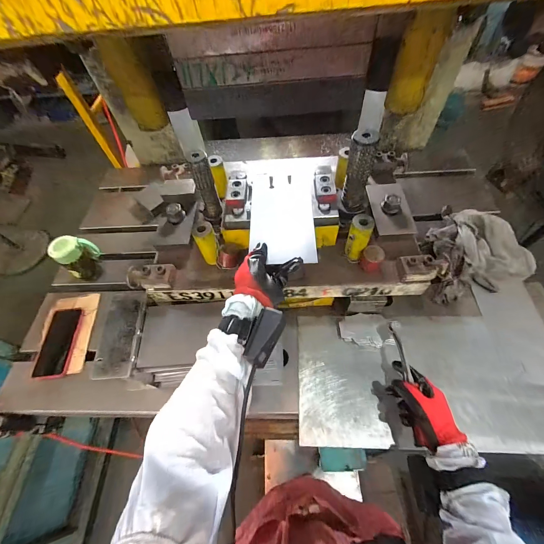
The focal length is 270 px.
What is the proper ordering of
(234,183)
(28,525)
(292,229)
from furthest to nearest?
(28,525) > (234,183) > (292,229)

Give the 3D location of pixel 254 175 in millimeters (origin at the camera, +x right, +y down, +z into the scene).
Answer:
(-37, -212, 594)

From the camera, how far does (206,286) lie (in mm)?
560

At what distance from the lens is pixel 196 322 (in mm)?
581

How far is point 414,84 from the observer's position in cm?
28.6

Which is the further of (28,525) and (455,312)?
(28,525)

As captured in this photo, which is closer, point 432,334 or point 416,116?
point 432,334

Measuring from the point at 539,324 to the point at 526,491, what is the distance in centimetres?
132.4

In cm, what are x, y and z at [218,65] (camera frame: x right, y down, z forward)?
(-6.1, -23.5, 30.8)

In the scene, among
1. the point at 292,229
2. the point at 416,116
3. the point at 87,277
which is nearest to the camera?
the point at 292,229

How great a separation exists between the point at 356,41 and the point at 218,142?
123.1 centimetres

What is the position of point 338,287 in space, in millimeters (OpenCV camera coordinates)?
(133, 32, 545)

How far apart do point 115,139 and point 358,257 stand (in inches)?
43.28

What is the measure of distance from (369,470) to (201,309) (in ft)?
3.778

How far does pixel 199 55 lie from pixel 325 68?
14.2 centimetres

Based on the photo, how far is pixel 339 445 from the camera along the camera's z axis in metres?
0.510

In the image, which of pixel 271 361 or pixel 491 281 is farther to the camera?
pixel 491 281

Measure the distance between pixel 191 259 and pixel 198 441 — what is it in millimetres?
383

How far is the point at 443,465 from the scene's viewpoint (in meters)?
0.384

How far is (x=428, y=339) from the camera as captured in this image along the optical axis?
0.583m

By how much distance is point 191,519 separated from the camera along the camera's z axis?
222 mm

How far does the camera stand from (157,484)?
9.14 inches

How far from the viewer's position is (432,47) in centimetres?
25.8
